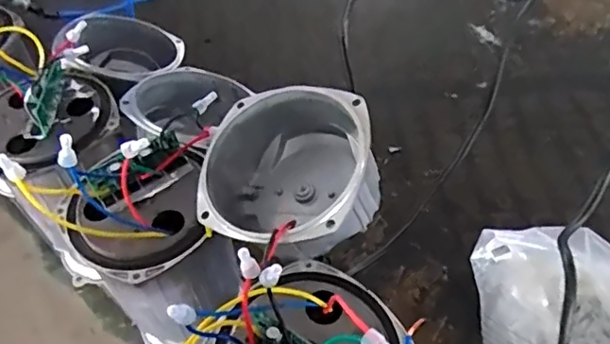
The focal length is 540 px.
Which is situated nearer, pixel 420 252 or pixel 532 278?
pixel 532 278

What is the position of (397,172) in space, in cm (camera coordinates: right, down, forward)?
(13.1, 0.1, 76.9)

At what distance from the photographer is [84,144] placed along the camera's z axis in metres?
0.52

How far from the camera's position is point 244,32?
3.346ft

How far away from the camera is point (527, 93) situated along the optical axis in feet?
2.60

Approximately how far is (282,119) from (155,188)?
12.5 centimetres

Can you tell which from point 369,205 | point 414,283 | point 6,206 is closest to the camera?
point 369,205

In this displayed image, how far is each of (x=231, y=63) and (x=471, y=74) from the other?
0.43 metres

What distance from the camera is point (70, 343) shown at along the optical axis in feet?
5.15

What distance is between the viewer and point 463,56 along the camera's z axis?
2.909ft

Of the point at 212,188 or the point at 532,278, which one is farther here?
the point at 532,278

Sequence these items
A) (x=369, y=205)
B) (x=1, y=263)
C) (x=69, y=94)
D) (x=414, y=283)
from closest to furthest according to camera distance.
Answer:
1. (x=369, y=205)
2. (x=69, y=94)
3. (x=414, y=283)
4. (x=1, y=263)

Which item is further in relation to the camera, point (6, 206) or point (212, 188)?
point (6, 206)

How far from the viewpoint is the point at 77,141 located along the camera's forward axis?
0.52 m

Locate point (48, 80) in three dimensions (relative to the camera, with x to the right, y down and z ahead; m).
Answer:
(-0.258, -0.092, 0.546)

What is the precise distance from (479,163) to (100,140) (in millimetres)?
486

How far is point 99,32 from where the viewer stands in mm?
635

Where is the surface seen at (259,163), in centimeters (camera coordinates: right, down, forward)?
(-4.1, -0.8, 48.7)

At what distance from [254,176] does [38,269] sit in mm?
1441

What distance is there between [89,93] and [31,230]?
136.7 cm

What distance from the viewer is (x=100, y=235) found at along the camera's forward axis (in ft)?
1.38

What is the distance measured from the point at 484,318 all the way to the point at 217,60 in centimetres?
68.5

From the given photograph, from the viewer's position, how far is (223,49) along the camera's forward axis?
1.02 metres
